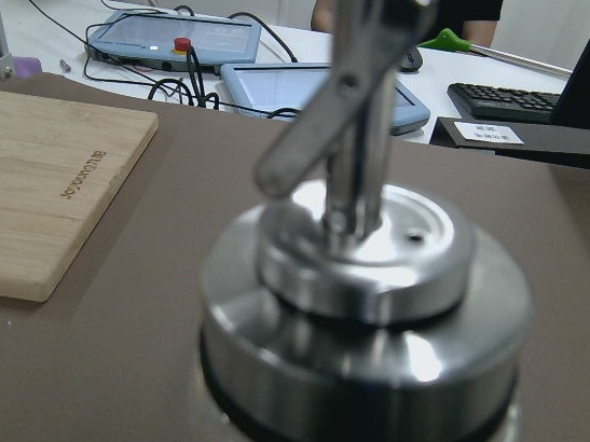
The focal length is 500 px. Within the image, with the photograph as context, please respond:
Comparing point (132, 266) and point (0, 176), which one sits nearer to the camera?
point (132, 266)

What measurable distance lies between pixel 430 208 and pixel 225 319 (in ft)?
0.26

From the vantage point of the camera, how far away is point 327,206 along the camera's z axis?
0.16 meters

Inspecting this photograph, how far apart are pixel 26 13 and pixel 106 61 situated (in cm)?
31.5

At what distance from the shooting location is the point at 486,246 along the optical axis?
187 mm

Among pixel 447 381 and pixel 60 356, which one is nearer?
pixel 447 381

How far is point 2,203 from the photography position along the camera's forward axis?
34.8 centimetres

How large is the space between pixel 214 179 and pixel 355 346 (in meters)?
0.31

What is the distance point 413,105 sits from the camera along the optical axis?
0.80 meters

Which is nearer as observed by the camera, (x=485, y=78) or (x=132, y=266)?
(x=132, y=266)

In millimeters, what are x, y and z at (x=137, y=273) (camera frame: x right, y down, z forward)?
(-106, 35, 333)

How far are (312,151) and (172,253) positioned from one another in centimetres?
23.5

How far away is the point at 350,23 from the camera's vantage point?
12.6 centimetres

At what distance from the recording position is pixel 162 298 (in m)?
0.32

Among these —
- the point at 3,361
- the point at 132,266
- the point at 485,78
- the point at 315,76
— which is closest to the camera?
the point at 3,361

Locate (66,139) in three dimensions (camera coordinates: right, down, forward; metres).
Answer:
(-0.196, -0.070, 0.424)

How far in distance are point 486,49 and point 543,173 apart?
750mm

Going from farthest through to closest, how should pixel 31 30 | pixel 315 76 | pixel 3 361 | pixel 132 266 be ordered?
pixel 31 30, pixel 315 76, pixel 132 266, pixel 3 361

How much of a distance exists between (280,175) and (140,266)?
0.22m

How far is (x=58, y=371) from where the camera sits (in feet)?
0.88

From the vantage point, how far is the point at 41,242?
0.32 metres

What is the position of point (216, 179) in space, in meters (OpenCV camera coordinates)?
(-0.069, -0.036, 0.434)

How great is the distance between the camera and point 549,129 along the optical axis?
698 mm
